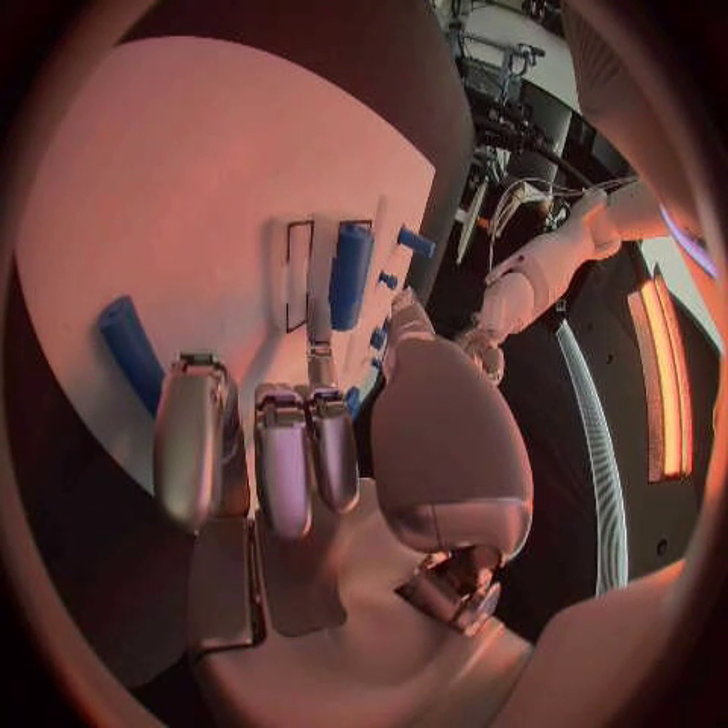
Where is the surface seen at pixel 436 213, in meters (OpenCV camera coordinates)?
(0.154, -0.239, 0.347)

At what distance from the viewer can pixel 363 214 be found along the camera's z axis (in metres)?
0.153

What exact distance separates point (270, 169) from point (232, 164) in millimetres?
20

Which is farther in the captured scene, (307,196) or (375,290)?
(375,290)

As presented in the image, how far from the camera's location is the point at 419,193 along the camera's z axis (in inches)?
8.99

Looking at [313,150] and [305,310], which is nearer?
[313,150]

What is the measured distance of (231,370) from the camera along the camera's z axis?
0.108m

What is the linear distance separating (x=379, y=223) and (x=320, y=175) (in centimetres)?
9.0

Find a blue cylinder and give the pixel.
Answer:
(129, 348)

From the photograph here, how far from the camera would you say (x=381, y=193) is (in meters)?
0.160

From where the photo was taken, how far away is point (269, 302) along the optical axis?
11.4 cm

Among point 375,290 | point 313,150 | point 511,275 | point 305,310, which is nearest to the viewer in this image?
point 313,150

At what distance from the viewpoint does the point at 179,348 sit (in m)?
0.074

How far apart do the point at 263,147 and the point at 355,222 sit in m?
0.068

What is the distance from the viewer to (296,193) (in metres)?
0.095

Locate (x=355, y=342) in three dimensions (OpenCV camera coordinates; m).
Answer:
(-0.003, -0.021, 0.253)

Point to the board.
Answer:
(181,199)

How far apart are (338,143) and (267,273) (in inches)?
3.15

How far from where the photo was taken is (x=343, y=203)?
129 mm
